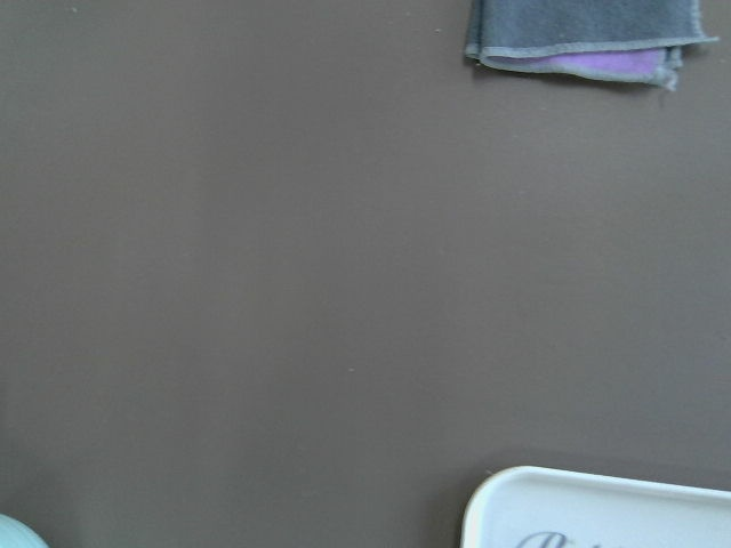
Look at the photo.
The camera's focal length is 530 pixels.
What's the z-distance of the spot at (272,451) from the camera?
315 mm
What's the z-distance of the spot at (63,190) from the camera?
355 mm
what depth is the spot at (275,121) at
340 mm
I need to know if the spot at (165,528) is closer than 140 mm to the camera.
no
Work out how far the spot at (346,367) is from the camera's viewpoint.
315 mm
